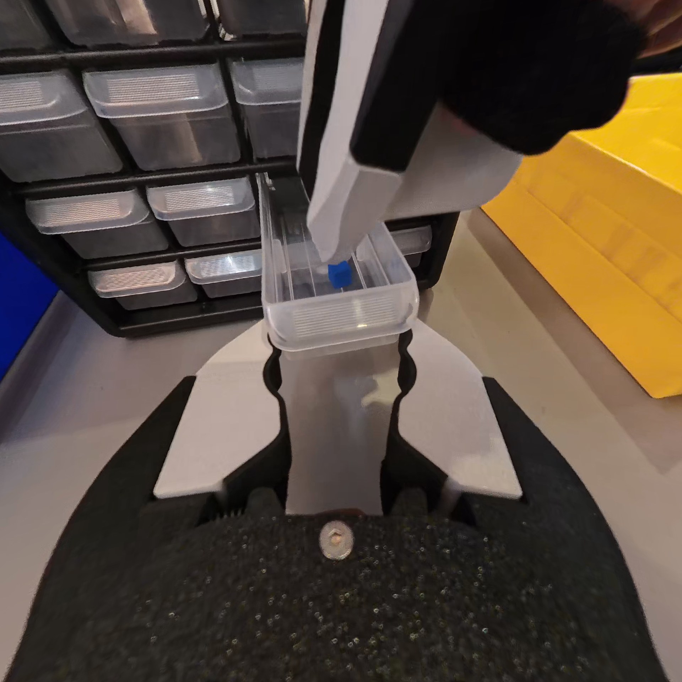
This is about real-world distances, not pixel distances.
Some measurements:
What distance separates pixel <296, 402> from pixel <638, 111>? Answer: 449 mm
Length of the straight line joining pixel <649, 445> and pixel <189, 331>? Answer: 320 mm
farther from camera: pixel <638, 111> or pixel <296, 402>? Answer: Pixel <638, 111>
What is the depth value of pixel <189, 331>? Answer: 232 mm
